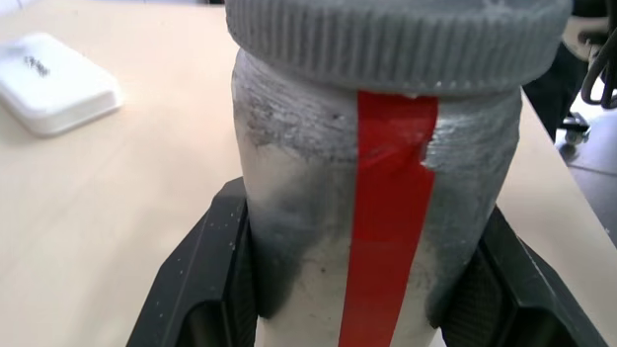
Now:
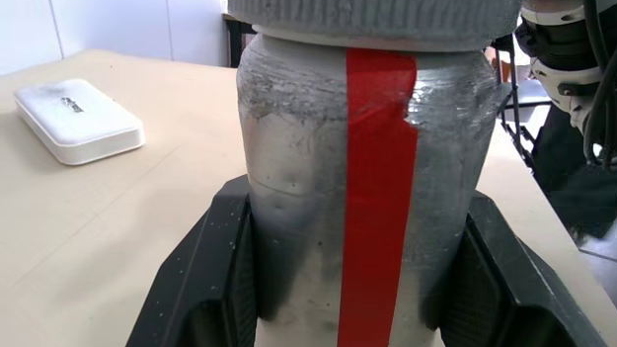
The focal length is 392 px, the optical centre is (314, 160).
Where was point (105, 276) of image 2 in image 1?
[95, 255]
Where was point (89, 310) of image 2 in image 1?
[83, 294]
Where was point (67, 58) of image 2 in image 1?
[25, 7]
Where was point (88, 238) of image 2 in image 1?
[73, 216]
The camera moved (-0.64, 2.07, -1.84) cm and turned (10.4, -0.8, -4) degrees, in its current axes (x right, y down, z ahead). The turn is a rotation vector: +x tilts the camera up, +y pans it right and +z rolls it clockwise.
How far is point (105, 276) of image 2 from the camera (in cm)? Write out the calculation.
In image 1: (95, 255)
Lens distortion: small
Without the rotation = (95, 255) rotated by (-10.4, 0.8, 4) degrees = (80, 317)
Disparity in y = 317 - 276 = 41 px
Pixels from centre = 317 - 160 = 157 px
Depth = (focal length * move down - pixels from centre * move ahead) / disparity = (392 * 2.07 - 157 * (-1.84)) / 41 = (811.44 - (-288.88)) / 41 = 1100.32 / 41 = 26.8 cm
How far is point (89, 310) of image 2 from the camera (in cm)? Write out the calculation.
In image 1: (83, 294)
Lens distortion: small
Without the rotation = (83, 294) rotated by (-10.4, 0.8, 4) degrees = (60, 360)
Disparity in y = 360 - 310 = 50 px
Pixels from centre = 360 - 160 = 200 px
Depth = (focal length * move down - pixels from centre * move ahead) / disparity = (392 * 2.07 - 200 * (-1.84)) / 50 = (811.44 - (-368)) / 50 = 1179.44 / 50 = 23.6 cm
